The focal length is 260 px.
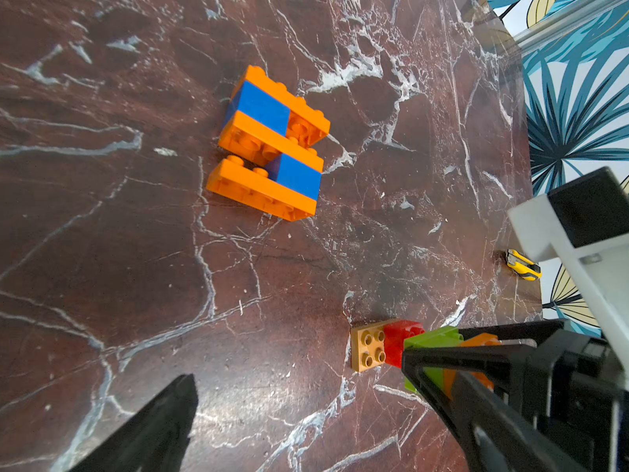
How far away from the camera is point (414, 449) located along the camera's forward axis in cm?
26.5

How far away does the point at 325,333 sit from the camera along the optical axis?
212 millimetres

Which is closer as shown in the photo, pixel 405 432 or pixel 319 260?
pixel 319 260

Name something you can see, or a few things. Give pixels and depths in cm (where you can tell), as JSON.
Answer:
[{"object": "lime green brick", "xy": [432, 339], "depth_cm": 18.9}, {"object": "red brick", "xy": [400, 339]}, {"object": "tan brick", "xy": [367, 350], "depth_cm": 22.5}, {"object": "yellow utility knife", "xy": [523, 264]}]

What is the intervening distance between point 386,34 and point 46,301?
35.5 centimetres

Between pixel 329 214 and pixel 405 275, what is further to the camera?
pixel 405 275

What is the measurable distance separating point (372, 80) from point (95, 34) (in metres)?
0.224

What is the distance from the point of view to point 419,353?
0.171 m

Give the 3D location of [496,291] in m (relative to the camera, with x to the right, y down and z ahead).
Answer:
(0.289, 0.083, 0.409)

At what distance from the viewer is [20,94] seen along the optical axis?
4.91 inches

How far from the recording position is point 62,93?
0.133 metres

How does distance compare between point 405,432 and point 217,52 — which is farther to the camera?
point 405,432

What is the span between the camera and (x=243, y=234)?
0.180 meters

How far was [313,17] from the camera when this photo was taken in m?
0.232

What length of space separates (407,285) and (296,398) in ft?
0.507

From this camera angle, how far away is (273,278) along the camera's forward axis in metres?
0.190

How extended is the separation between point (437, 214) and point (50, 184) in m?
0.342

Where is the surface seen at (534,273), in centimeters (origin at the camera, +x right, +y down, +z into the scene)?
(40.3, 6.4, 47.0)
